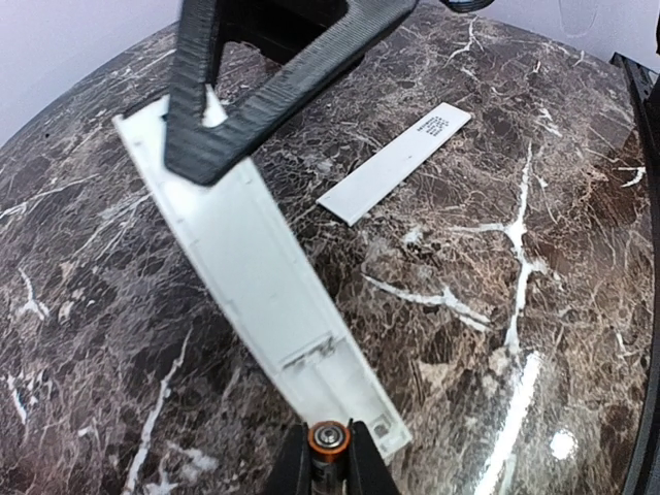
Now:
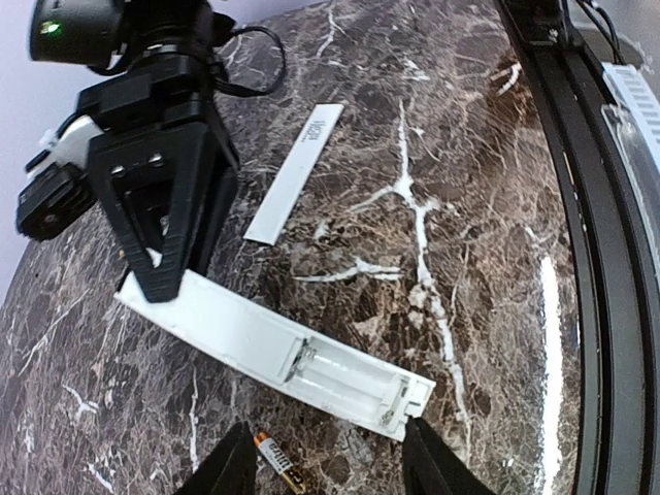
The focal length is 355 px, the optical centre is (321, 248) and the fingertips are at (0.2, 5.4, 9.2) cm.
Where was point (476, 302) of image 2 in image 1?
[554, 393]
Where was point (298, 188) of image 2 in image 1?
[399, 177]
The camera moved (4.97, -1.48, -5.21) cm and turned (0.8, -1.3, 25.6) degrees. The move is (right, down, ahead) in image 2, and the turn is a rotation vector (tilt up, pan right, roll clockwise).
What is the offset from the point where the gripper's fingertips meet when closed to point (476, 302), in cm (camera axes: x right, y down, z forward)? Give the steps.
In image 1: (554, 393)
Lens distortion: too large to triangulate
Depth: about 18.8 cm
Right of the camera: about 8.9 cm
Down from the camera: about 3.1 cm
From the fingertips = (right, down, depth) - fingertips = (8.9, 3.1, 18.8) - (0.2, 5.4, 9.2) = (8.7, -2.3, 9.6) cm
Between the fingers? no
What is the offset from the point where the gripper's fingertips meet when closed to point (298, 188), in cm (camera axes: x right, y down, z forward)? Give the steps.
In image 1: (399, 177)
Lens distortion: small
Without the rotation = (399, 177) rotated by (-0.8, 1.3, -25.6) degrees = (370, 153)
Disparity in x = 370 - 298 = 72 px
Pixels from centre = 370 - 321 = 49 px
Depth = (focal length * move right - pixels from centre * move ahead) / disparity = (355 * 4.97 - 49 * (-5.21)) / 72 = (1764.35 - (-255.29)) / 72 = 2019.64 / 72 = 28.1 cm
Right of the camera: about -1.8 cm
Down from the camera: about -4.9 cm
From the fingertips = (right, down, depth) - fingertips = (-1.8, -4.9, 28.1) - (0.2, 5.4, 9.2) = (-2.0, -10.3, 18.9) cm
Between the fingers? no
